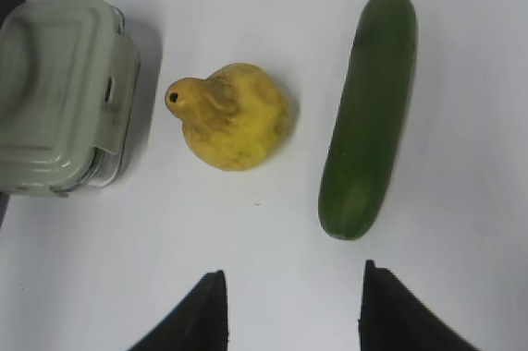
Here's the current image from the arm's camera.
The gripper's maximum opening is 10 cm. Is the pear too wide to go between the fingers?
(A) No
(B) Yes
A
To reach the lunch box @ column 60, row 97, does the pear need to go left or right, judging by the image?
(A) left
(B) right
A
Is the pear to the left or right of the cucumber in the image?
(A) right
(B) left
B
